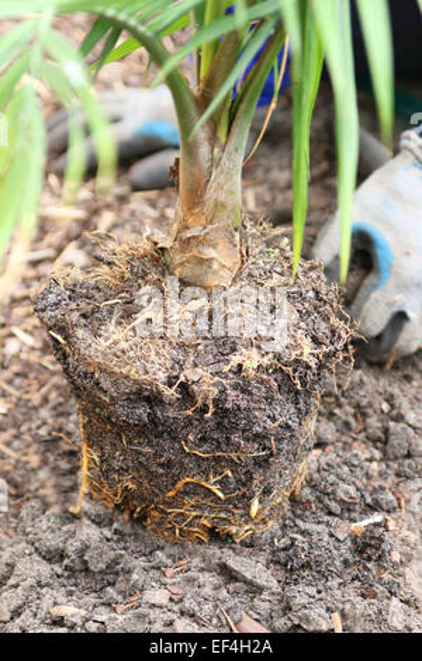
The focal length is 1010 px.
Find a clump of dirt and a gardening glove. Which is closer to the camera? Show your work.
Clump of dirt: at (196, 384), depth ≈ 55.8 cm
Gardening glove: at (130, 134), depth ≈ 87.0 cm
Comparison: 55.8 < 87.0
Closer: clump of dirt
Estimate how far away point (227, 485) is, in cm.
59.2
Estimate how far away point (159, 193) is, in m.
0.869
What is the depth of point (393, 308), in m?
0.720
